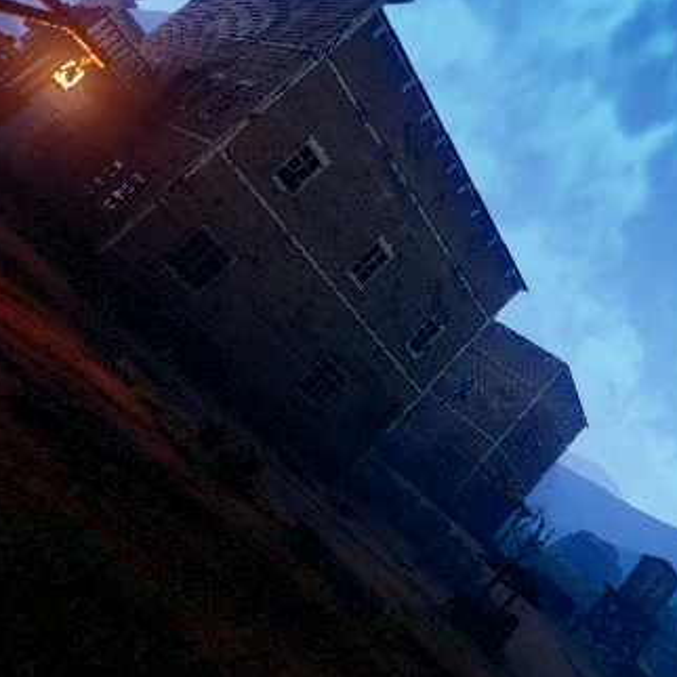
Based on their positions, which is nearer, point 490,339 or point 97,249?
point 97,249

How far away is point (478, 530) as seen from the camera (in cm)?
3766

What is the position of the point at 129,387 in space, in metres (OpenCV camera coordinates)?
(-3.01, 0.75, 10.86)

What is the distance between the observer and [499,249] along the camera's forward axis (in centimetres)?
2534

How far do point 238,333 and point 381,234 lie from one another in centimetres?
559

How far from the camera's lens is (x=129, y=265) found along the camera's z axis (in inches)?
748

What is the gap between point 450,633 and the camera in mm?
13178

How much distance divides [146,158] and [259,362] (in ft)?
22.0

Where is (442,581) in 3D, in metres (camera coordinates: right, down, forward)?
(4.17, 9.63, 26.10)

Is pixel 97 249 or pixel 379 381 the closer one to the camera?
pixel 97 249

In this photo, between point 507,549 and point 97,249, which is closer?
point 97,249

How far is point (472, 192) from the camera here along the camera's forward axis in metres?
23.7

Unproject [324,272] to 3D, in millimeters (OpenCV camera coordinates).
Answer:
(-296, -2092, 21939)

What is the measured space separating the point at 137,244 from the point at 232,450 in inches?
404

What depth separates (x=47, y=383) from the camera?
289 inches

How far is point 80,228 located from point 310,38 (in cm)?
837

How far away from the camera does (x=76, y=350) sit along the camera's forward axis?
408 inches

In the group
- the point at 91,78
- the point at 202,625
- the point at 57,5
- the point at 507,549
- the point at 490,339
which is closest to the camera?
the point at 202,625

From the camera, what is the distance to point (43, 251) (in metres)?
19.3

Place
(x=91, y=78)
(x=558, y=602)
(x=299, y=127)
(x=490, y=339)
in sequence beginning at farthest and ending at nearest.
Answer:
(x=490, y=339)
(x=558, y=602)
(x=91, y=78)
(x=299, y=127)

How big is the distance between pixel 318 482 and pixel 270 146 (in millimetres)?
10364

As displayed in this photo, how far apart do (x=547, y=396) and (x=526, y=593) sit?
21.5m

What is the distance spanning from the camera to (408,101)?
21.2m
